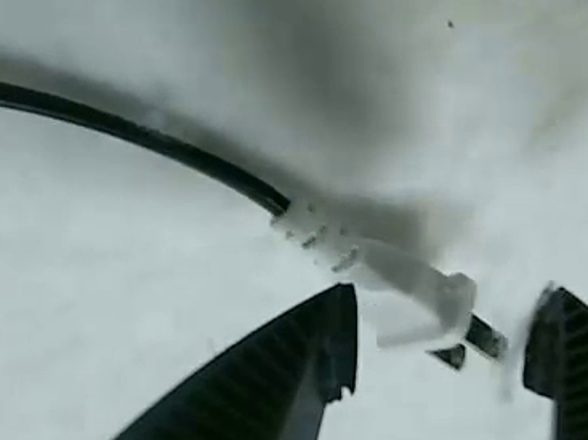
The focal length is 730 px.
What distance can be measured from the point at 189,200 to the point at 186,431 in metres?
0.050

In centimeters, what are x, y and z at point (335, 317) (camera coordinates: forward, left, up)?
(12.1, -0.7, -1.6)

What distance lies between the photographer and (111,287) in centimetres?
14.1

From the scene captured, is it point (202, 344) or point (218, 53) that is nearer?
point (218, 53)

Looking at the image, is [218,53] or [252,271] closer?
[218,53]

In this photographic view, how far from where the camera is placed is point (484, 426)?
0.204m

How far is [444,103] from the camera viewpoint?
13.8cm

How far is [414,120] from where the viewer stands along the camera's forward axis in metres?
0.138

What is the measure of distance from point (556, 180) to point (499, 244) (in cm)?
2.0

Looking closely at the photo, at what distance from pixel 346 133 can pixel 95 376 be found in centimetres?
7.0

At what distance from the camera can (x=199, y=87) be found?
4.82 inches

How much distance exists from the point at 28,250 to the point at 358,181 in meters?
0.061

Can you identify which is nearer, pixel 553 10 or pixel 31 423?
pixel 553 10

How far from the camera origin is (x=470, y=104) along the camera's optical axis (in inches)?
5.51

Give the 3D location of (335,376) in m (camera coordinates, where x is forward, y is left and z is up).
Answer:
(0.123, -0.007, -0.026)

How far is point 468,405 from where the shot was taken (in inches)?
7.74

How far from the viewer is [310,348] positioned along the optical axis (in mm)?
113

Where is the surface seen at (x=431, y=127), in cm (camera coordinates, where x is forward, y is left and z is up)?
(14.0, -2.7, 1.8)

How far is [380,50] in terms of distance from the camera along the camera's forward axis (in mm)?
128

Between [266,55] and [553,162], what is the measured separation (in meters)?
0.071

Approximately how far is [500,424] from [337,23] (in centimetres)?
13.5
